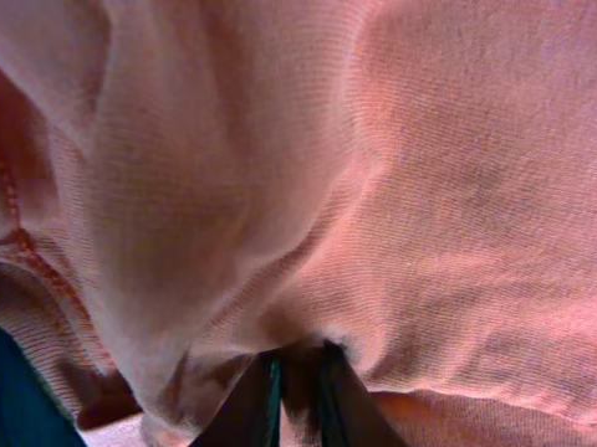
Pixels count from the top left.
Q1. Camera distance of the fabric near column 465, row 186? Use cm.
A1. 7.7

Q2. Estimate the distance from the camera to the spot at column 148, row 138. Use cm.
A2. 6.8

Q3. How far into the scene is the spot at column 500, row 252, counting from the camera? Use cm.
A3. 8.2

Q4. Report the point-to-point distance between the spot at column 148, row 138 and the fabric near column 465, row 186. Use cm.
A4. 5.8

Q5. If I drew a straight line from the spot at column 127, row 119 to the spot at column 500, row 252, how long would it be? Use cm.
A5. 7.5

Q6. Work out how far the spot at column 327, row 224 is from the spot at column 560, row 287. Use cm.
A6. 5.3

Q7. what is distance between the spot at column 371, row 101 and the spot at column 498, row 420
Use cm.
A7. 9.1

Q8. Give me the range from the camera to the spot at column 127, row 119. Use cm.
A8. 6.6

